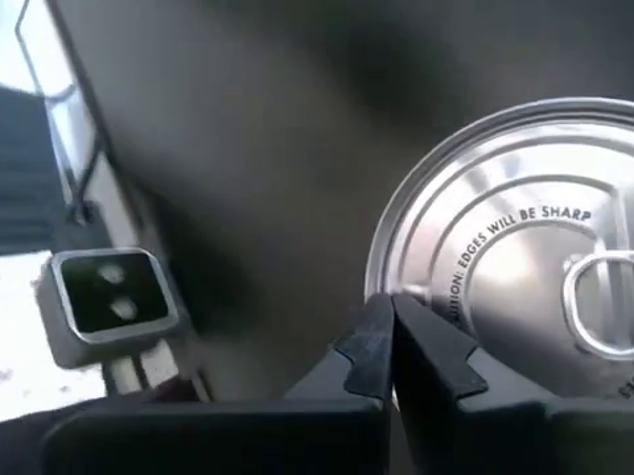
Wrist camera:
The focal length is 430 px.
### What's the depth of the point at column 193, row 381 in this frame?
The camera is 20.7 cm from the point at column 193, row 381.

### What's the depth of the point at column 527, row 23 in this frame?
The camera is 11.6 cm from the point at column 527, row 23.

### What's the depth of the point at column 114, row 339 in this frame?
The camera is 18.0 cm from the point at column 114, row 339.

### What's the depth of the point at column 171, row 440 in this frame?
The camera is 3.5 cm from the point at column 171, row 440.

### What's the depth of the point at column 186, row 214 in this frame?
The camera is 21.5 cm from the point at column 186, row 214.

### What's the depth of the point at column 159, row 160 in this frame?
The camera is 23.1 cm from the point at column 159, row 160.

